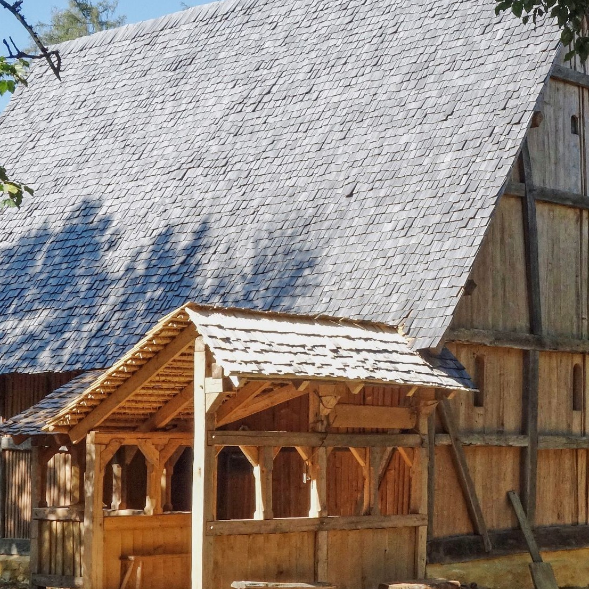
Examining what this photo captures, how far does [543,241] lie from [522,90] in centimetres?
207

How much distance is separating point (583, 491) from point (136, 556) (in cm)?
626

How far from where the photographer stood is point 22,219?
2225cm

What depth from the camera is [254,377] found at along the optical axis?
12840 mm

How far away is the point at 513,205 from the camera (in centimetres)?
1711

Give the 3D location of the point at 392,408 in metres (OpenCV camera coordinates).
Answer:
(1.11, 1.29, 15.19)

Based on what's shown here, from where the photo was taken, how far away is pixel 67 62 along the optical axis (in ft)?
84.8

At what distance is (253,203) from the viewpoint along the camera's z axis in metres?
18.5

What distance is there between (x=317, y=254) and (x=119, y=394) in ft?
11.5

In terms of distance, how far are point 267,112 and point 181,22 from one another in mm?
4628

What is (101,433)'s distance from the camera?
1514 cm

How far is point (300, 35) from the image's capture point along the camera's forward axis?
830 inches

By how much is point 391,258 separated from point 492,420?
254 centimetres

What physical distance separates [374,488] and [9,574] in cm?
695

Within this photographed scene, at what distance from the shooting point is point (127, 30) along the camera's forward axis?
24.7m

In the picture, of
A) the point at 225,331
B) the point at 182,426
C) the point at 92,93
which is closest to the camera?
the point at 225,331

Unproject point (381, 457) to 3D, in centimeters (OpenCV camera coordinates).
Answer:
(97, 182, 1498)

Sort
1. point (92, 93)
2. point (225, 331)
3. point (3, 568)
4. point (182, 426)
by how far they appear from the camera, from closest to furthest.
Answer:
point (225, 331)
point (182, 426)
point (3, 568)
point (92, 93)

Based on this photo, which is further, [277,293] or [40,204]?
[40,204]

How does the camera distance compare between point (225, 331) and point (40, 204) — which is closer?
point (225, 331)

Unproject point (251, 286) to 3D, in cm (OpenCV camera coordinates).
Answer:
(-54, -10, 1711)

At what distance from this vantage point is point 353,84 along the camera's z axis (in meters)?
19.1
